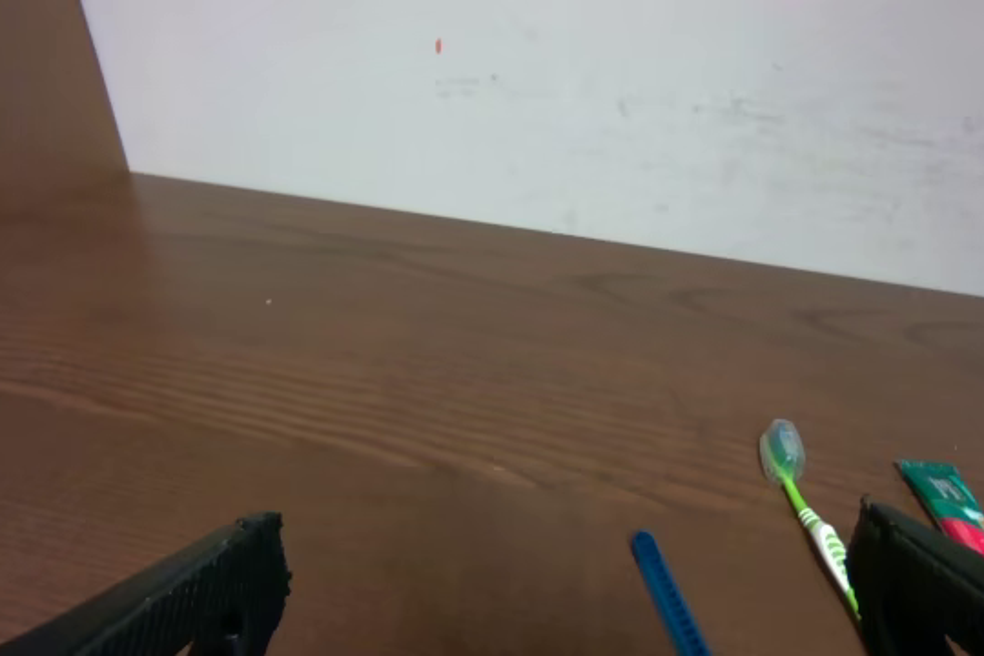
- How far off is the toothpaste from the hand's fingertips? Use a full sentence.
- Distance from the claw tips to the toothpaste is estimated at 335 mm.
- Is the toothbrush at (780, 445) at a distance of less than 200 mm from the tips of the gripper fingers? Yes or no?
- No.
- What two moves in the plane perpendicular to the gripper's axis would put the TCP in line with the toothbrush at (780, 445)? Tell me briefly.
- You'd move 130 mm right and 139 mm down.
